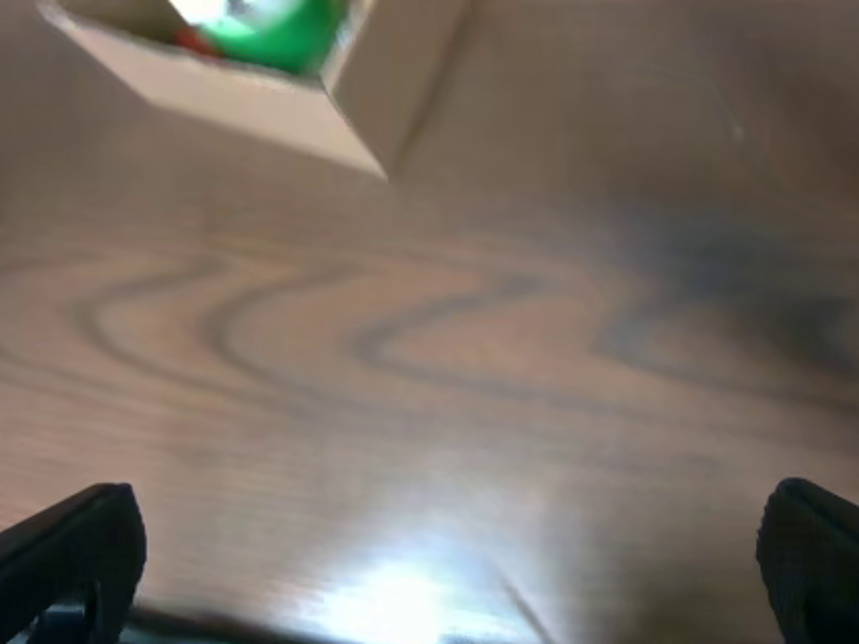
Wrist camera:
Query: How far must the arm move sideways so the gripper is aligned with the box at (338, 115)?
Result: Maybe 5.6 centimeters to the left.
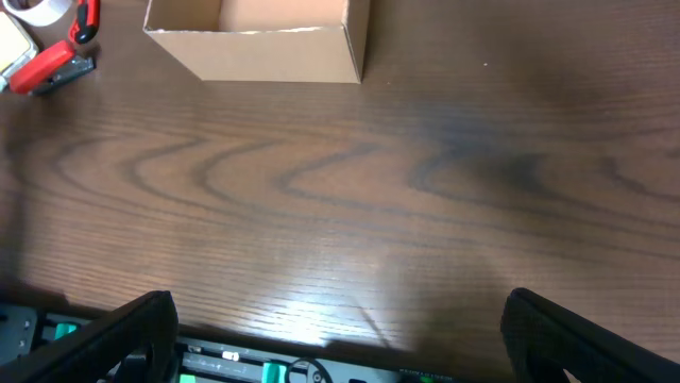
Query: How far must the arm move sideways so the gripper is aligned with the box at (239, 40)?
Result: Maybe 8.9 centimeters to the left.
